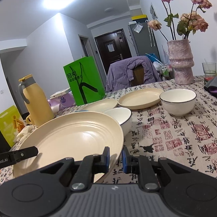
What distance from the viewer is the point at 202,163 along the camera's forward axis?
16.5 centimetres

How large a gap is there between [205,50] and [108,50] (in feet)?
15.03

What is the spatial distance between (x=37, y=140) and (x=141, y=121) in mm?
297

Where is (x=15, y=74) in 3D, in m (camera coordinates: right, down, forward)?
(-3.273, -1.280, 3.306)

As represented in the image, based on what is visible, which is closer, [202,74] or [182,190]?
[182,190]

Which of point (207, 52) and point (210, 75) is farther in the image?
point (207, 52)

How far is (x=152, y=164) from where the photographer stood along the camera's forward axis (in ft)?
0.26

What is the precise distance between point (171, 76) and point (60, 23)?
9.585 feet

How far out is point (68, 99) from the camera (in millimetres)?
823

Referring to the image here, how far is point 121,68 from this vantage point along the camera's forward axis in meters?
1.33

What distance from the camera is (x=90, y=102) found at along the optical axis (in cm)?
76.7

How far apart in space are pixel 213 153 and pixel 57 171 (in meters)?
0.27

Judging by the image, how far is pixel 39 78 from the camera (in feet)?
10.51

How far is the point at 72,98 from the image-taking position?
817 millimetres

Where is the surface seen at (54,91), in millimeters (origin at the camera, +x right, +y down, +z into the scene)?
(-1533, -509, 3277)

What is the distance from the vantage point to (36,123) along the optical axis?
668 millimetres

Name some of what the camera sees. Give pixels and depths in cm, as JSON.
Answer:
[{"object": "white bowl", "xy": [121, 116], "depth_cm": 35.7}, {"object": "patterned tablecloth", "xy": [198, 142], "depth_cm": 21.5}]

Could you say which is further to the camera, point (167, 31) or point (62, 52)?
point (62, 52)
